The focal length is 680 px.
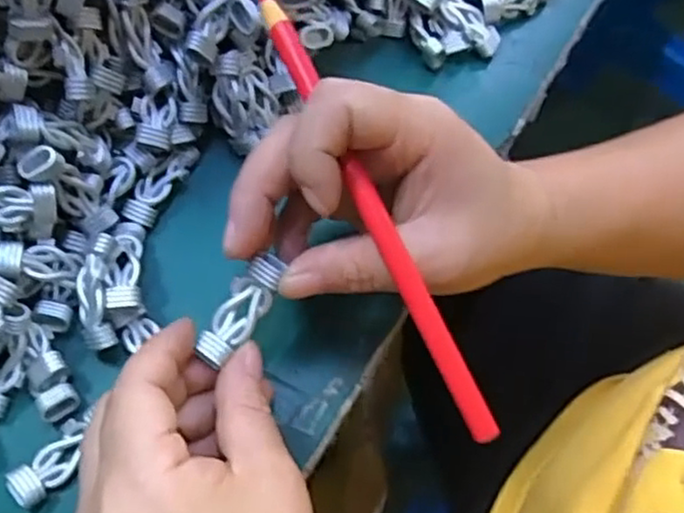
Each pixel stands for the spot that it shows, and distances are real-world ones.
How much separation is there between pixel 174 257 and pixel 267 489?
129 millimetres

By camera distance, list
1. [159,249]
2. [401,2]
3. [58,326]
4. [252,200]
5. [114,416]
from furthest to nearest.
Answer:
[401,2] > [159,249] > [58,326] > [252,200] > [114,416]

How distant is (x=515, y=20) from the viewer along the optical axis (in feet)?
1.200

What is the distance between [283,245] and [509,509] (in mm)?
171

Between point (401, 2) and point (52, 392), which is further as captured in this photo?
point (401, 2)

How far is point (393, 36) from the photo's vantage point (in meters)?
0.355

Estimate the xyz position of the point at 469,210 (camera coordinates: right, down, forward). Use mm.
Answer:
(44, -16, 243)

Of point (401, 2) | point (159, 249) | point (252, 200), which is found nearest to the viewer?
point (252, 200)

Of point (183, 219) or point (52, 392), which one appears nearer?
point (52, 392)

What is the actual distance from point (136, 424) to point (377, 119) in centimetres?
12.0

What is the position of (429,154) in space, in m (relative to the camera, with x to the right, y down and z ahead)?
(0.029, -0.034, 0.233)

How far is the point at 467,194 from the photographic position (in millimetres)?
242

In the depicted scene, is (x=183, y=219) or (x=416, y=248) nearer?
(x=416, y=248)

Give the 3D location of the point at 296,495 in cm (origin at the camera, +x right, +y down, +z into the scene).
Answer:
(-1.4, 7.4, 21.0)

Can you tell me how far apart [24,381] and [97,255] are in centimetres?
5.6

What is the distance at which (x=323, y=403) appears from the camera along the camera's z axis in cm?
27.1

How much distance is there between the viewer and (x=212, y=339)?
9.64 inches

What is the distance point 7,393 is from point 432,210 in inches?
6.86

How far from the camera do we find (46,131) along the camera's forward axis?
10.16 inches

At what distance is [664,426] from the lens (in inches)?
8.88

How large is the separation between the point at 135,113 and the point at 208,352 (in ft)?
0.372

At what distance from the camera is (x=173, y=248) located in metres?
0.301

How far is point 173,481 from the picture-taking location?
0.621 feet
